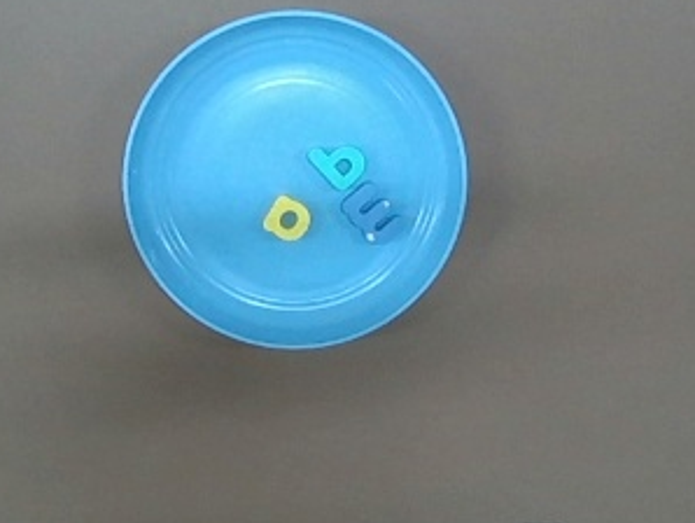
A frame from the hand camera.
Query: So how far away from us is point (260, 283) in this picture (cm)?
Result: Approx. 55.0cm.
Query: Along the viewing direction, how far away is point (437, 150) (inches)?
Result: Approx. 21.0in.
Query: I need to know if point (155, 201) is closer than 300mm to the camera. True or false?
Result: False.
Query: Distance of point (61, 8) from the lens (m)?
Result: Approx. 0.504m.
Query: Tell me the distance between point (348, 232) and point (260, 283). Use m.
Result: Approx. 0.062m.
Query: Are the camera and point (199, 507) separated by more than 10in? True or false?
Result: True.
